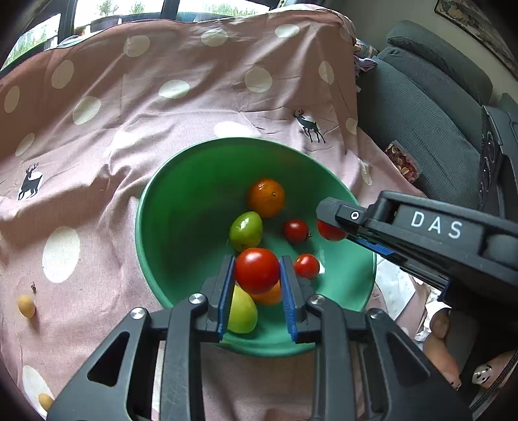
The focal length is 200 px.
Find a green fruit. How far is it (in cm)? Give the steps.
Location: (246, 230)
Edge pixels: (228, 237), (262, 226)
Apparent size = √((262 - 228)² + (237 - 226)²) = 36 px
Physical size ≈ 3.6 cm
Depth = focal length × physical size / apparent size = 200 × 3.6 / 36 = 20.0 cm
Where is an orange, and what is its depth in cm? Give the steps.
Location: (266, 198)
Edge pixels: (266, 178), (266, 218)
Apparent size = 218 - 178 = 40 px
Physical size ≈ 4.5 cm
Depth = focal length × physical size / apparent size = 200 × 4.5 / 40 = 22.5 cm
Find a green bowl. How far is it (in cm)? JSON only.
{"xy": [155, 207], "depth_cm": 14.5}
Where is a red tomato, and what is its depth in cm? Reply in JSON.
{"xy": [257, 270], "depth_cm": 10.8}
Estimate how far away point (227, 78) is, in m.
0.383
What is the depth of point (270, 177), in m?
0.232
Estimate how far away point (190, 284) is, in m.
0.166
